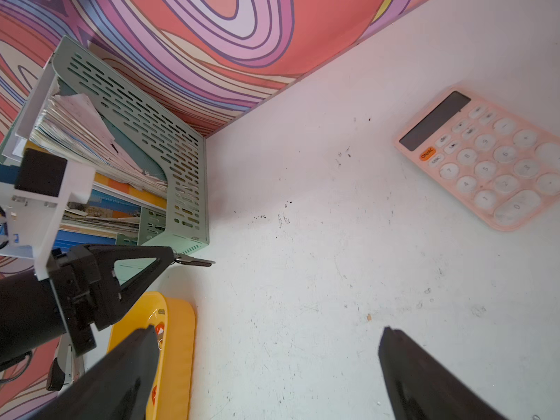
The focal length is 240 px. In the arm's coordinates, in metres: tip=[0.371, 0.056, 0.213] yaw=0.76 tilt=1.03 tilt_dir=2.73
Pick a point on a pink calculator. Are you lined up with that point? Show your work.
Pink calculator: at (506, 167)
Where the gripper would land if it went straight down: (376, 336)
Error right in the picture ~ 0.144 m
Error up in the picture ~ 0.139 m
Picture right, in the arm's axes = (cos(yaw), sin(yaw)) = (cos(0.76), sin(0.76)) = (0.725, 0.689)
Picture up, in the arm's axes = (-sin(yaw), cos(yaw)) = (-0.689, 0.725)
Move = error right * picture right + error up * picture up = 0.144 * (0.725, 0.689) + 0.139 * (-0.689, 0.725) = (0.009, 0.200) m
Target = tip + move = (0.371, 0.056) + (0.009, 0.200) = (0.380, 0.256) m
Length of the move = sqrt(0.009**2 + 0.200**2) = 0.200 m
Lined up (within 0.02 m)? 0.200 >= 0.02, so no
